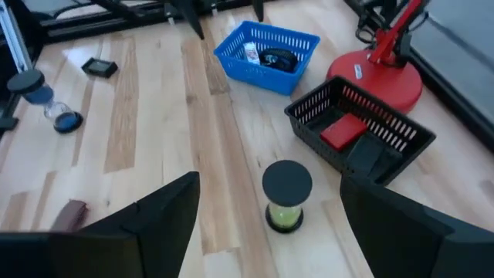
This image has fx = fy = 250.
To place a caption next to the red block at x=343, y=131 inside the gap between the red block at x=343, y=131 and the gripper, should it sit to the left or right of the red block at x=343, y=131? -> left
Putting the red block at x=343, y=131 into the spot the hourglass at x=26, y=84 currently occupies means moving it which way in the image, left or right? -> left
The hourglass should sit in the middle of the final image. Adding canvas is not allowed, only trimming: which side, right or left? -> right
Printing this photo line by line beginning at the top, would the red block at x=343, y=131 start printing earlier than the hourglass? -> no
